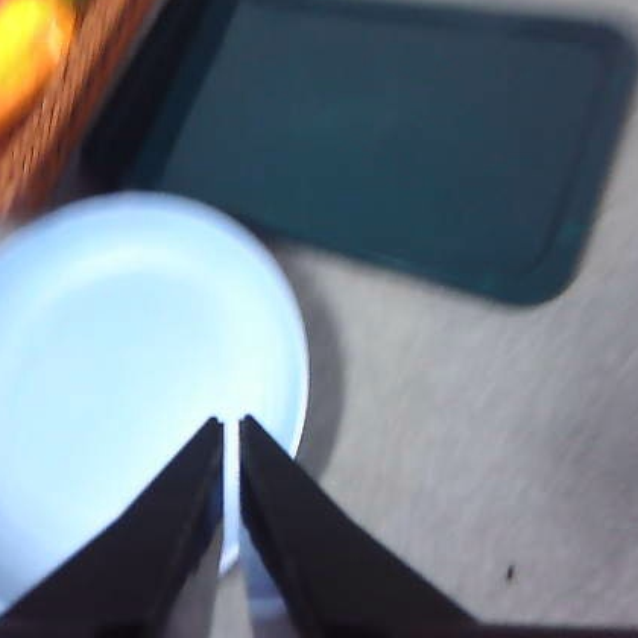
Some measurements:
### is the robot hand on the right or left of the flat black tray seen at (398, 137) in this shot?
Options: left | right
left

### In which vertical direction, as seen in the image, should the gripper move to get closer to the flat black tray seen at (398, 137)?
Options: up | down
up

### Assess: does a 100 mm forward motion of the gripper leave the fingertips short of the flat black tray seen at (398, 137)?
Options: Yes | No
Yes

